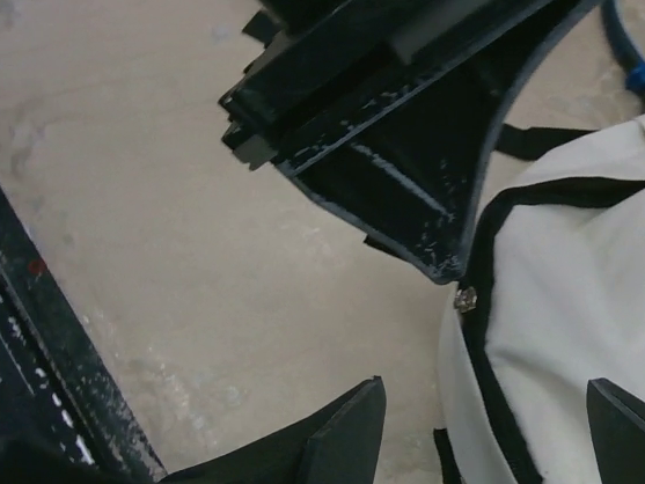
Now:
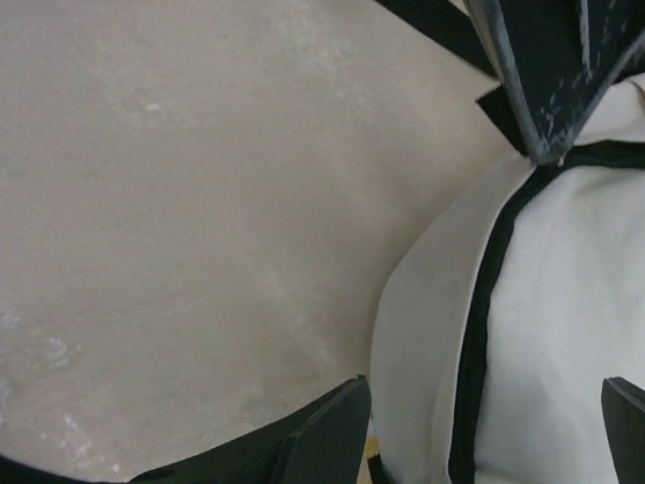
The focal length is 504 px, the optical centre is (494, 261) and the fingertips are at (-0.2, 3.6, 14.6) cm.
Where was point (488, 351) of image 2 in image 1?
[495, 371]
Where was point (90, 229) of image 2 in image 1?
[251, 312]
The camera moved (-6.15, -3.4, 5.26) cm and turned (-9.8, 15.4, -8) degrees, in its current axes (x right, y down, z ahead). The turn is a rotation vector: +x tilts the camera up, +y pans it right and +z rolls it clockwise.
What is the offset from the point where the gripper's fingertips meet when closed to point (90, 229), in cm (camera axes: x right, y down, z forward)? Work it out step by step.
In image 1: (251, 312)
Lens distortion: small
Without the rotation = (251, 312) rotated by (9.8, -15.4, 8) degrees = (53, 175)
Shift in y = 175 − 229 = -54 px
Pixels from centre = 175 − 261 = -86 px
Depth = (focal length × move down − pixels from centre × move ahead) ÷ shift = (504 × (-3.4) − (-86) × 5.26) ÷ (-54) = (-1713.6 − (-452.36)) ÷ (-54) = -1261.24 ÷ (-54) = 23.4 cm
Right of the camera ≈ -19.0 cm
Down from the camera ≈ -1.5 cm
Offset = (right, down, depth) − fingertips = (-19.0, -1.5, 23.4) − (-0.2, 3.6, 14.6) = (-18.8, -5.1, 8.8) cm
Between the fingers? no
